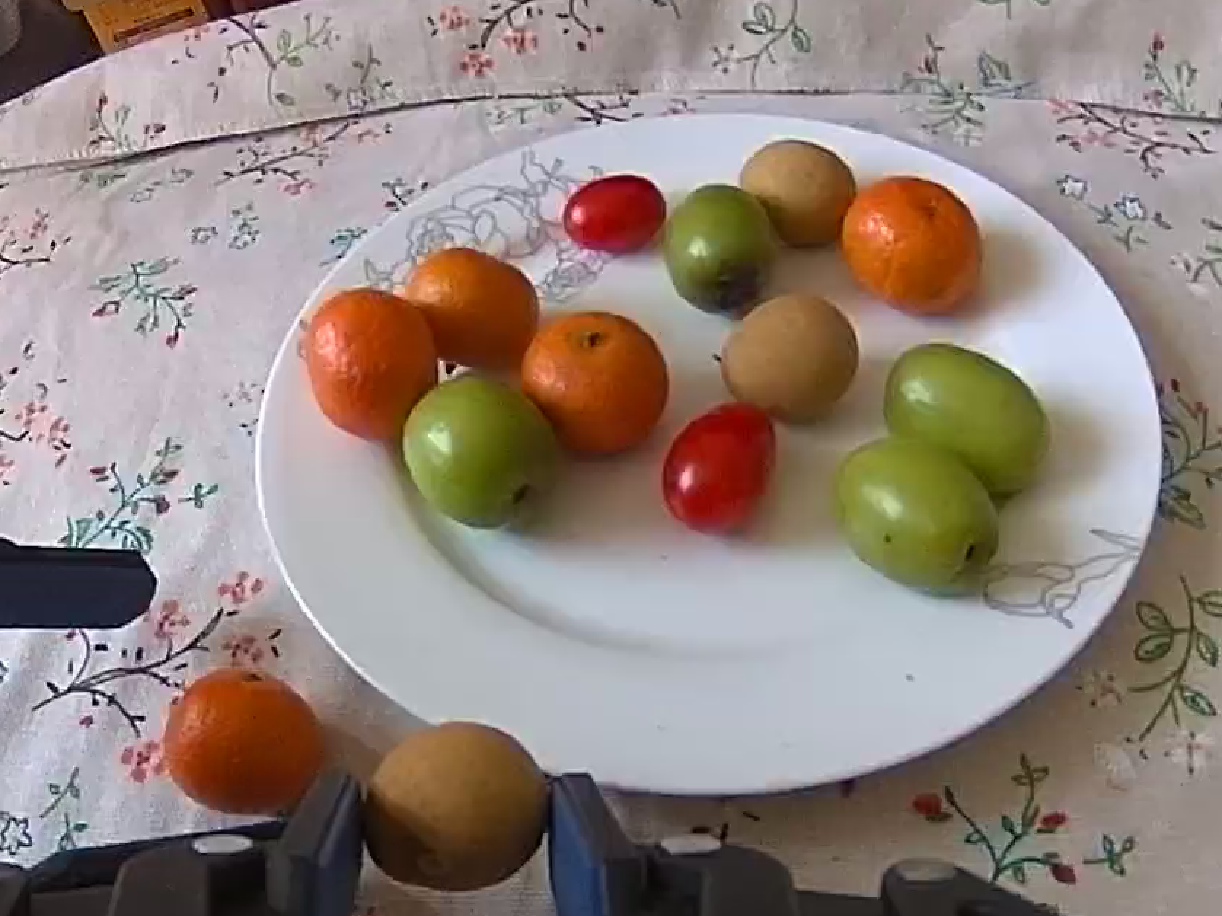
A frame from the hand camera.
- measured depth of the red cherry tomato seen at (718,466): 0.205 m.
- deeper object, the brown fruit seen at (450,795) vs the white plate: The white plate.
- grip width for the red cherry tomato seen at (718,466): 0.021 m.
